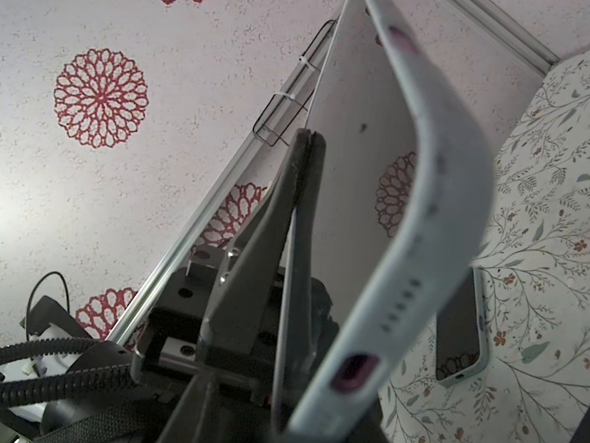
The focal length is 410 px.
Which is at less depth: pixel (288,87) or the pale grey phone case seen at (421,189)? The pale grey phone case seen at (421,189).
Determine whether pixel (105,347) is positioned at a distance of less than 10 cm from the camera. No.
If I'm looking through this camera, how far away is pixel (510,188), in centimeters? About 63.1 cm.
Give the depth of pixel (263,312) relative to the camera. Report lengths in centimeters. About 16.0 cm.
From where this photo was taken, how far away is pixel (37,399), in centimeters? About 20.0 cm.
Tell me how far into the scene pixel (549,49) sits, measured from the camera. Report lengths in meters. About 0.752 m.
